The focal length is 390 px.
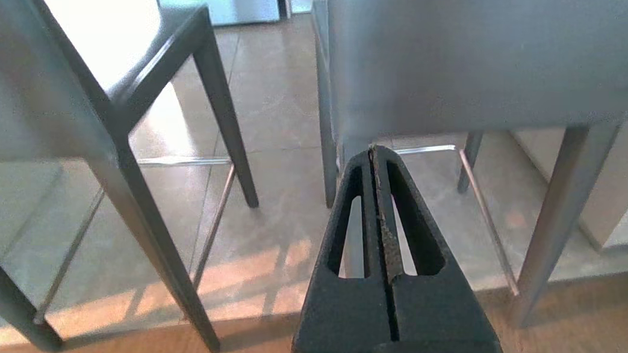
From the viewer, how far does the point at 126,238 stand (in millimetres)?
1090

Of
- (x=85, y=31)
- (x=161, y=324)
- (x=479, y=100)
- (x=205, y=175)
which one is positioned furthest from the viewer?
(x=205, y=175)

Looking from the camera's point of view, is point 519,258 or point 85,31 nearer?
point 85,31

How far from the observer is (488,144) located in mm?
1254

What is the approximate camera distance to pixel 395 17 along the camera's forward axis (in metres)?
0.367

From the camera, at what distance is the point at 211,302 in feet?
3.025

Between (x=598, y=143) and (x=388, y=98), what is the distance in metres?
0.301

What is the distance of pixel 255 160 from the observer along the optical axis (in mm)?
1290

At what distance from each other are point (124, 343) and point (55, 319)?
0.193 m

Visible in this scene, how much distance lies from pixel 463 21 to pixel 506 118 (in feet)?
0.465

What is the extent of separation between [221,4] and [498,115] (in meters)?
1.938

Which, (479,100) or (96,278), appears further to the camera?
(96,278)

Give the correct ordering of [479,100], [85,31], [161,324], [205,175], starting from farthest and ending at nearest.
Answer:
[205,175], [161,324], [85,31], [479,100]

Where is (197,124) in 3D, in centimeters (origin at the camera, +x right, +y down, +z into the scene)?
(-42.4, -19.4, 147.0)

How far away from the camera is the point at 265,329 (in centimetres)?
86.0

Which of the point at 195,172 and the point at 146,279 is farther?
the point at 195,172

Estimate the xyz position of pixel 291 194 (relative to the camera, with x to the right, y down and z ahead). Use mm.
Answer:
(-63, 53, 1161)

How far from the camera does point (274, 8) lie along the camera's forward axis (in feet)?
6.817

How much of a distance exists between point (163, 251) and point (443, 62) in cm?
48.6

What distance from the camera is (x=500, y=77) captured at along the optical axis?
41.1 centimetres

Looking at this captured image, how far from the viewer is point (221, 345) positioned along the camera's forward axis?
0.845m

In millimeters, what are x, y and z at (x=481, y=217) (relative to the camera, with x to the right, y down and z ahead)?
(463, 112, 1031)

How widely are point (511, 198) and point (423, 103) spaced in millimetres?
789
